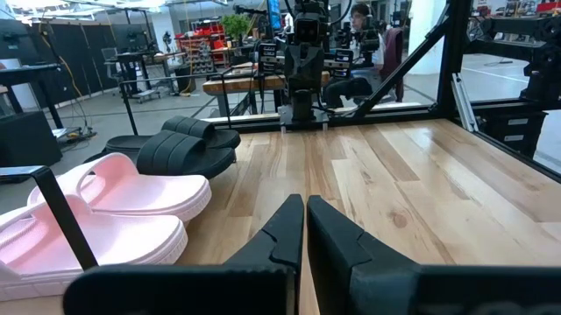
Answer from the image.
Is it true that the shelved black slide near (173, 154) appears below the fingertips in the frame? no
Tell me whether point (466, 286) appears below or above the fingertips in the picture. below
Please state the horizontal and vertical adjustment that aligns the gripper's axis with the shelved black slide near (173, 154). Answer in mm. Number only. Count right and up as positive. -167, -76
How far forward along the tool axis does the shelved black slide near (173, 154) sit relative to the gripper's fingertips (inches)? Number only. 11.4
